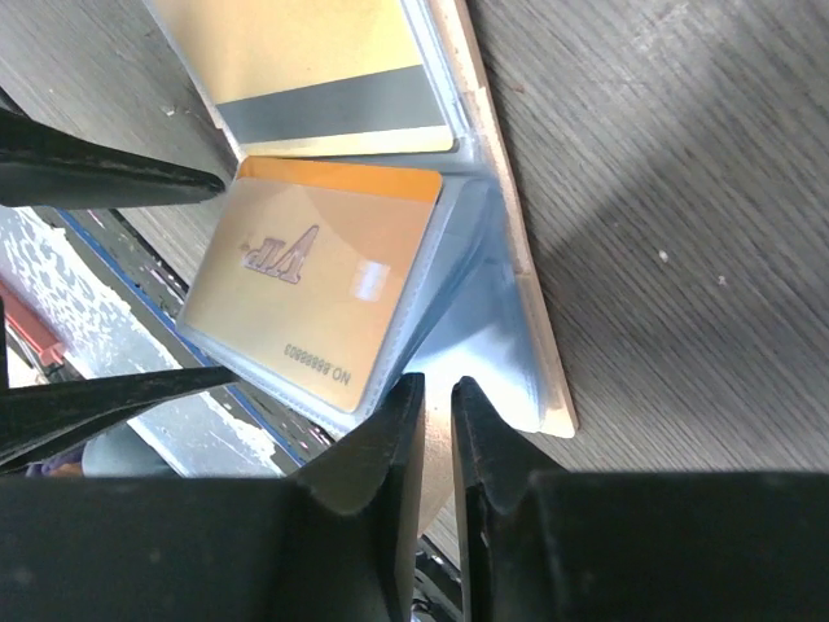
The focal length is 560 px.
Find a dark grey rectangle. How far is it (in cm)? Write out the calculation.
Pixel: (374, 103)
Opposite edges: (327, 83), (334, 135)
Size in pixels = √((334 - 327)² + (135 - 83)²) = 52 px
True size ≈ 1.2 cm
Depth = focal length · true size / size in pixels = 560 · 1.2 / 52 = 12.9 cm
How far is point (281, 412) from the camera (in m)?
0.325
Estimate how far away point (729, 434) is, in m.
0.128
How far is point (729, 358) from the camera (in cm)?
11.5
